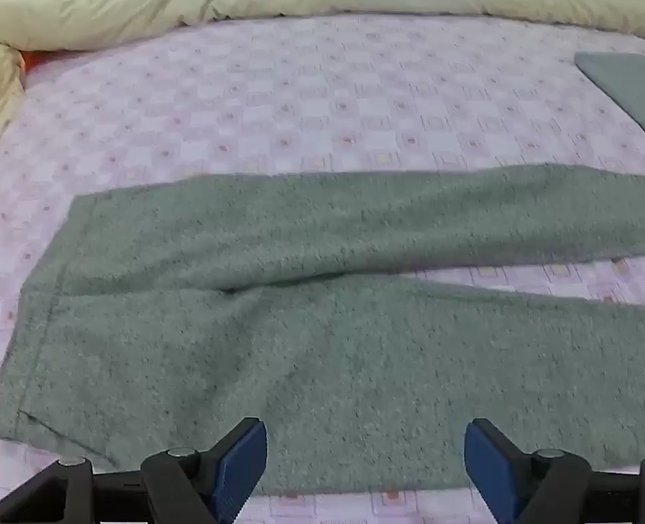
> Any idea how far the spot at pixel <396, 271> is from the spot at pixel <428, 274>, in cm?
3.0 cm.
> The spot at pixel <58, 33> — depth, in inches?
33.4 in.
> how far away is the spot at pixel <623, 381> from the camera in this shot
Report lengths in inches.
14.3 in.
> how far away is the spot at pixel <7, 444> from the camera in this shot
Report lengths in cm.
37.5 cm.
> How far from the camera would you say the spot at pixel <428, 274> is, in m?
0.456 m.
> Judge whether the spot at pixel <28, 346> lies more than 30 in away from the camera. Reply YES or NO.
NO.
